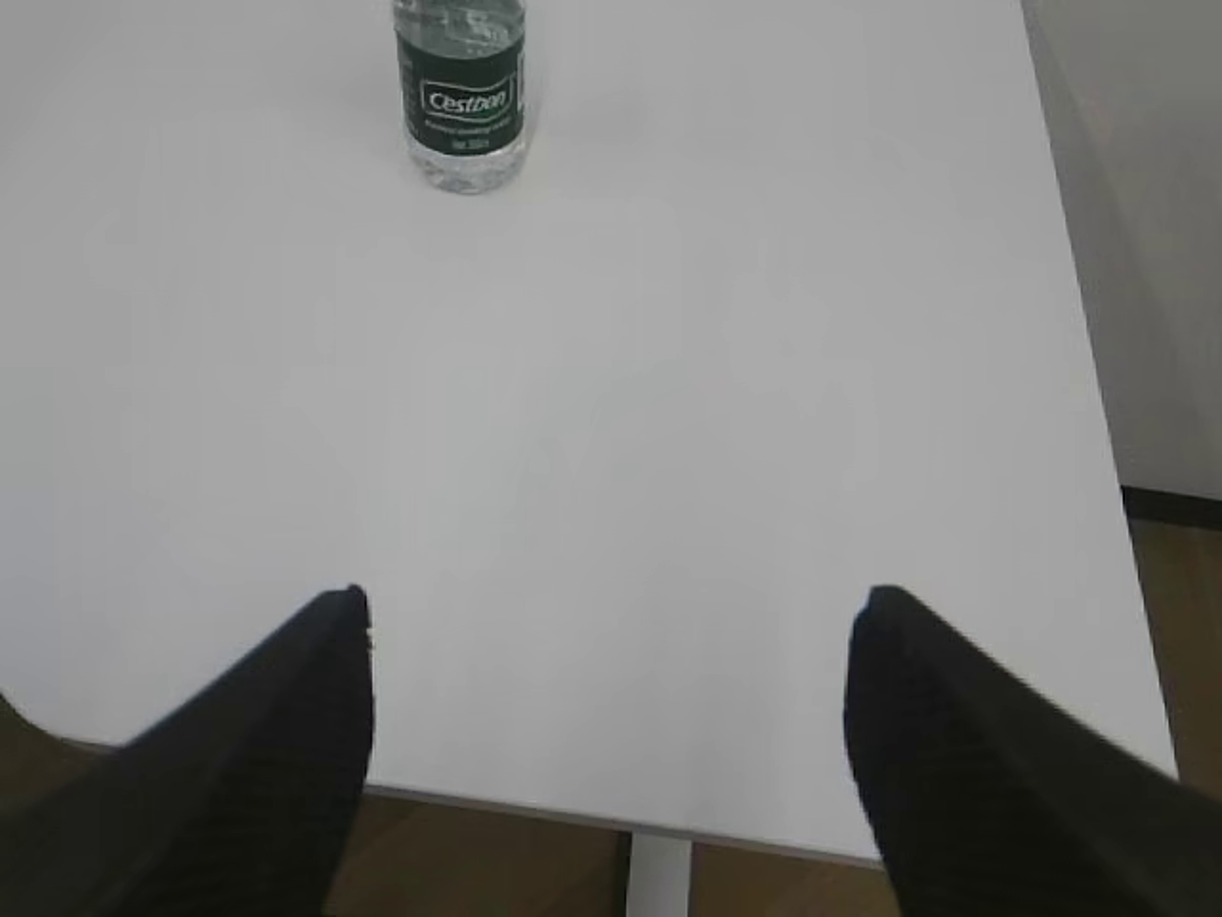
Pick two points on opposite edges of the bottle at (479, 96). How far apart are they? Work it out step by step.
Physical size ≈ 5.9 cm
Edge pixels: (401, 97), (523, 96)
Apparent size = √((523 - 401)² + (97 - 96)²) = 122 px
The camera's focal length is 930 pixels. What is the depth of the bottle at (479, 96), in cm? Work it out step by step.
Depth = focal length · physical size / apparent size = 930 · 5.9 / 122 = 45.0 cm
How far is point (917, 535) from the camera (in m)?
0.394
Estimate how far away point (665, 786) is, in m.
0.334
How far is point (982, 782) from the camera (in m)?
0.084
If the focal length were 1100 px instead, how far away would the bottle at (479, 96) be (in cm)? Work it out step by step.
Depth = focal length · physical size / apparent size = 1100 · 5.9 / 122 = 53.2 cm
